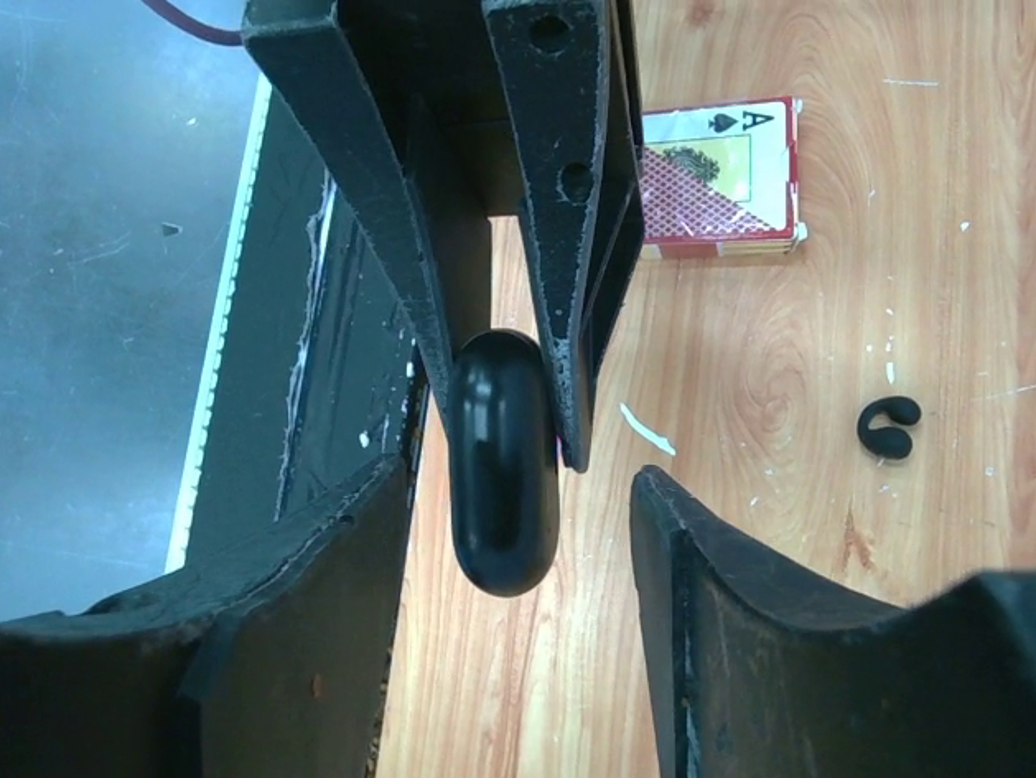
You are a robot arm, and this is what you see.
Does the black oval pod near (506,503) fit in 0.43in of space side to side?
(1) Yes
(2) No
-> 2
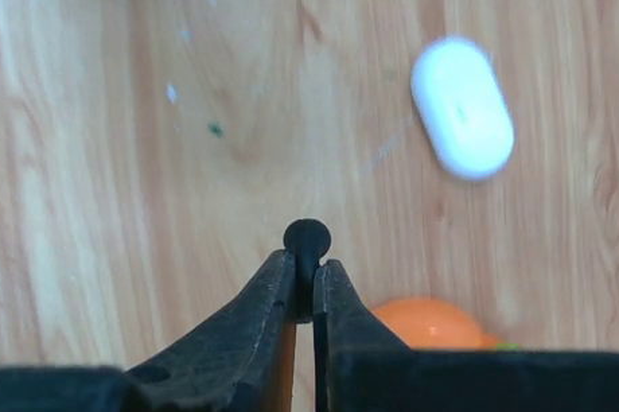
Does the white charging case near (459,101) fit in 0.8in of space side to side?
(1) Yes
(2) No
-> 2
